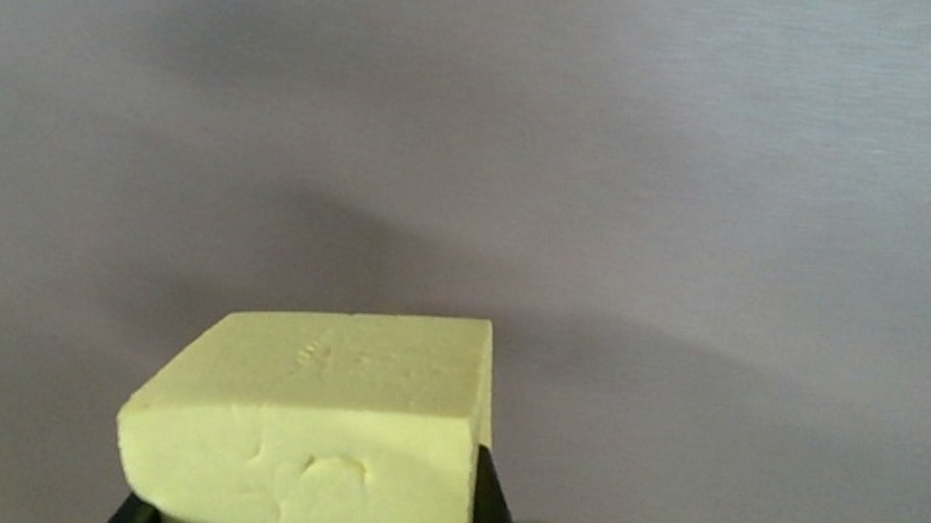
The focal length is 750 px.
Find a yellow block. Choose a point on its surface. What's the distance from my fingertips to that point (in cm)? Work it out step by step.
Where the fingertips would meet: at (324, 475), depth ~ 16.4 cm
Yellow block: at (302, 443), depth ~ 11.6 cm
Ahead = object depth - fingertip depth = 11.6 - 16.4 = -4.8 cm
Right of the fingertips ~ 0.0 cm
Down from the fingertips ~ -2.2 cm
Straight-line distance = sqrt(ahead**2 + right**2 + down**2) = sqrt((-4.8)**2 + 0.0**2 + (-2.2)**2) = 5.3 cm
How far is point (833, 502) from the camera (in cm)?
21.7
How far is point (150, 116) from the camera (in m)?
0.242
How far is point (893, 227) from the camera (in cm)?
19.8
